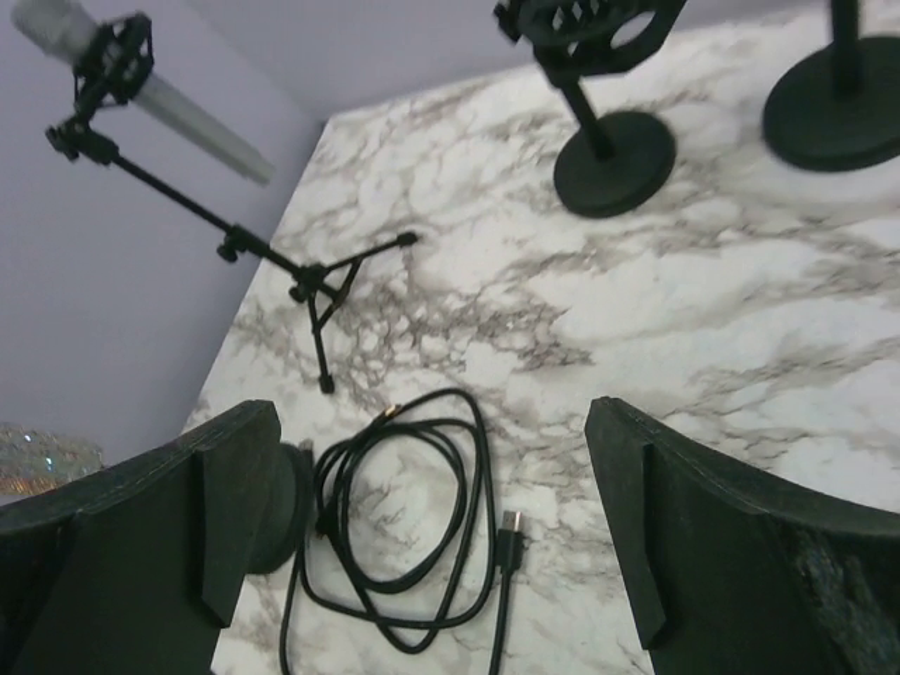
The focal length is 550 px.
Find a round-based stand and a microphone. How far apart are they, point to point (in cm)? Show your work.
Round-based stand: at (820, 130), depth: about 38.5 cm
Microphone: at (58, 27), depth: about 42.1 cm
Difference in the image plane: about 57.1 cm
Depth difference = 42.1 - 38.5 = 3.6 cm
Straight-line distance = sqrt(difference in the image plane^2 + depth difference^2) = sqrt(57.1^2 + 3.6^2) = 57.2 cm
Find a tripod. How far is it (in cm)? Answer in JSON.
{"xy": [123, 42], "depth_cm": 44.4}
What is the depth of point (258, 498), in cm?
13.4
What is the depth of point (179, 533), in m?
0.096
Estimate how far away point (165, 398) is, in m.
0.763
